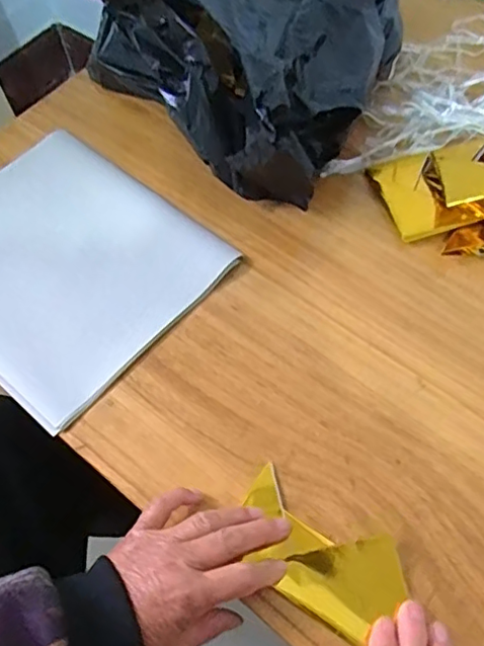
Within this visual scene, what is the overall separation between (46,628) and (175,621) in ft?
0.25

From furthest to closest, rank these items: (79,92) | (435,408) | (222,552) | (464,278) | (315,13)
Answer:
1. (79,92)
2. (315,13)
3. (464,278)
4. (435,408)
5. (222,552)

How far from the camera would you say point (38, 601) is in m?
0.33

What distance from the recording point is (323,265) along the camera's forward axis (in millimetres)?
522

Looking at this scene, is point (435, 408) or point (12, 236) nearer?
point (435, 408)

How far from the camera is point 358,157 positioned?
585 mm

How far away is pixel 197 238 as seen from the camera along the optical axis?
0.55m

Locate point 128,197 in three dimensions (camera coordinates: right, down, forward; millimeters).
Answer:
(-107, -116, 571)

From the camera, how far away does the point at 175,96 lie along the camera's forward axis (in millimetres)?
544

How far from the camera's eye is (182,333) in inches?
19.50

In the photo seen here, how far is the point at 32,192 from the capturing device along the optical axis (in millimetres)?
560

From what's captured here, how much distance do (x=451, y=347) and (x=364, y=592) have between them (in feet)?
0.67

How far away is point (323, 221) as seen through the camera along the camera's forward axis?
0.55m

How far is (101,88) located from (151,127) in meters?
0.08

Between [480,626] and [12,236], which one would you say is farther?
[12,236]

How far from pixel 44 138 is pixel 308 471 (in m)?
0.42

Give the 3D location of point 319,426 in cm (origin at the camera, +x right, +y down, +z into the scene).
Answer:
(5.9, 8.0, 44.9)

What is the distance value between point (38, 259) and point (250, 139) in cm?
20.9

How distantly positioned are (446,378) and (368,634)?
0.655 feet

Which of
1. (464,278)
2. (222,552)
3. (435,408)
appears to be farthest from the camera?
(464,278)

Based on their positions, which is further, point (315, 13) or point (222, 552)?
point (315, 13)

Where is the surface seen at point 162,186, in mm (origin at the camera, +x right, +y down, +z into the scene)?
(-77, -130, 588)

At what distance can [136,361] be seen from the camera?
1.582 ft
